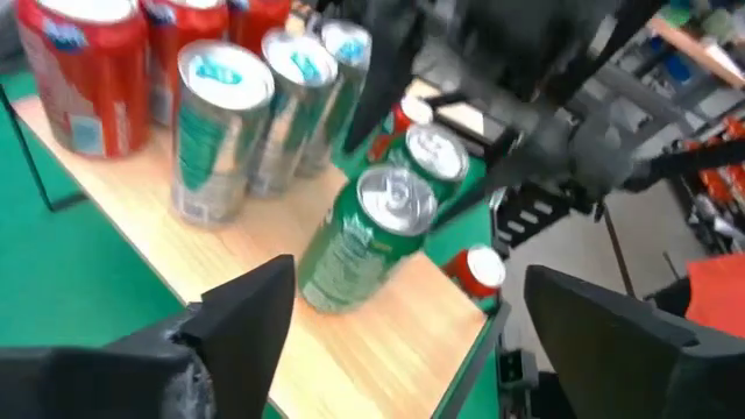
Q1. To drag a cursor across this photo from the red can seen at (84,35) to the silver-topped can seen at (226,76), which way would you move the mouse, left or right?
a: left
b: right
A1. b

Q2. Is the silver-topped can seen at (226,76)'s center x pixel coordinate less than the red can seen at (84,35)'s?
a: yes
b: no
A2. b

